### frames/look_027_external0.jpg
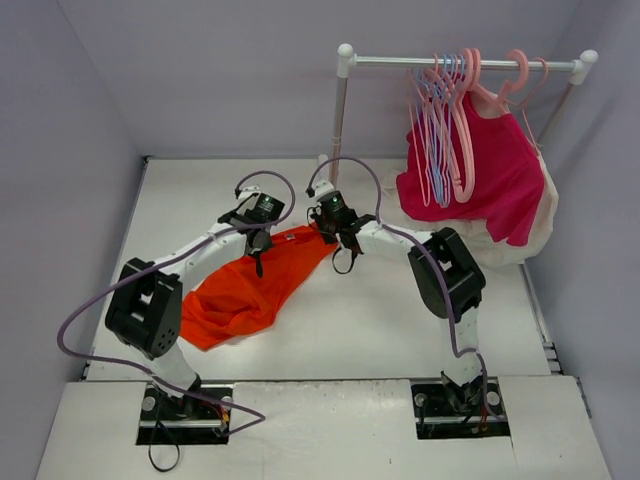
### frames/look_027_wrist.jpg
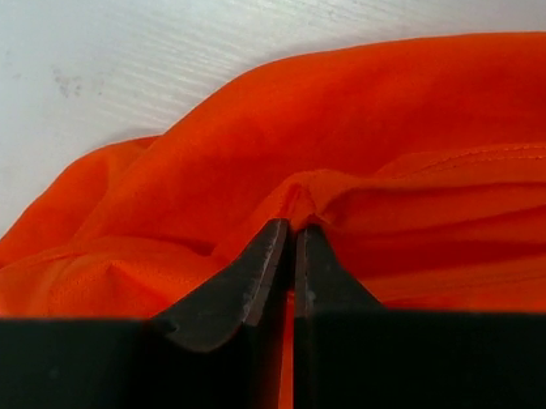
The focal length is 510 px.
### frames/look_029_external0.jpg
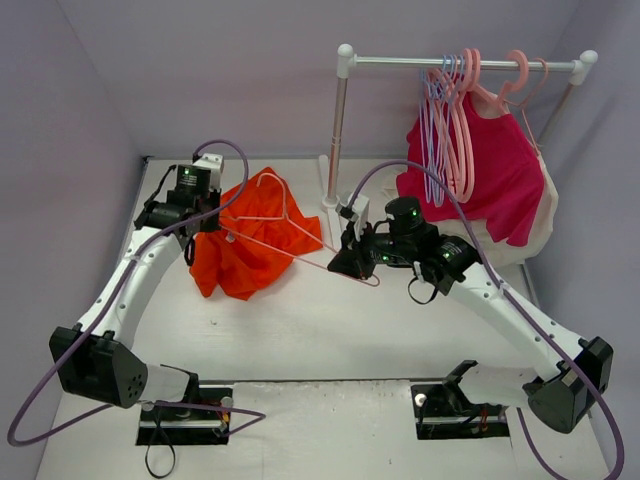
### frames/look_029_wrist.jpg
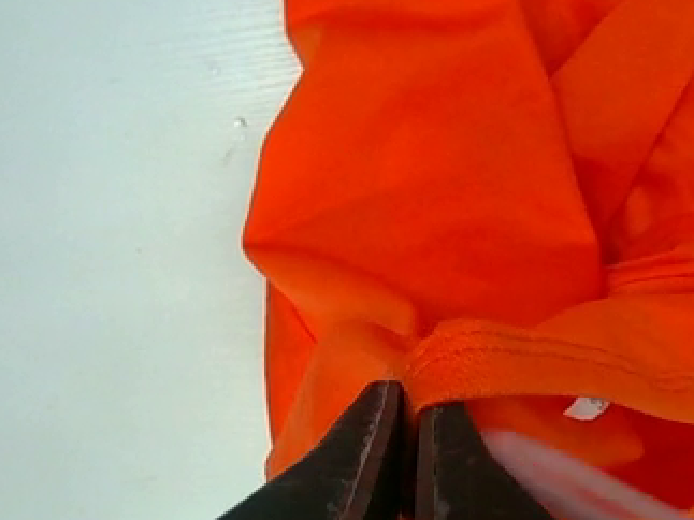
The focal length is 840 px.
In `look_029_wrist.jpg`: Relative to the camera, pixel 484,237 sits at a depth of 27.4 centimetres.
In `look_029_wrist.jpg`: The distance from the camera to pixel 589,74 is 30.8 centimetres.
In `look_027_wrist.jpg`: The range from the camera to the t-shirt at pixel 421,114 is 17.9 centimetres.
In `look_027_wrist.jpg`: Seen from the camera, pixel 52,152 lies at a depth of 23.3 centimetres.
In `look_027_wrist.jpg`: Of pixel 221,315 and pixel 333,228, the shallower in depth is pixel 221,315.
